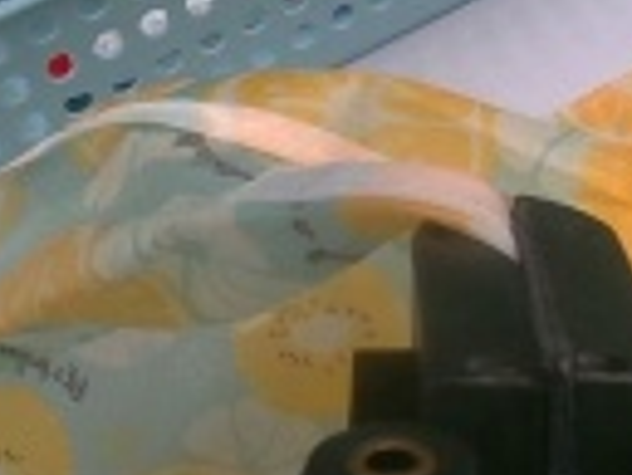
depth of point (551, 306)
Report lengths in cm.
8.8 centimeters

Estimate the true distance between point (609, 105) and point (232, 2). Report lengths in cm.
12.1 centimeters

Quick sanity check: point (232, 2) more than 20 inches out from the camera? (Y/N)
N

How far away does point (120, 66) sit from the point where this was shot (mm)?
322 millimeters

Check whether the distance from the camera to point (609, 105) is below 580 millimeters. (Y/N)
Y

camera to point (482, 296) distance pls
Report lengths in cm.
9.2 centimeters

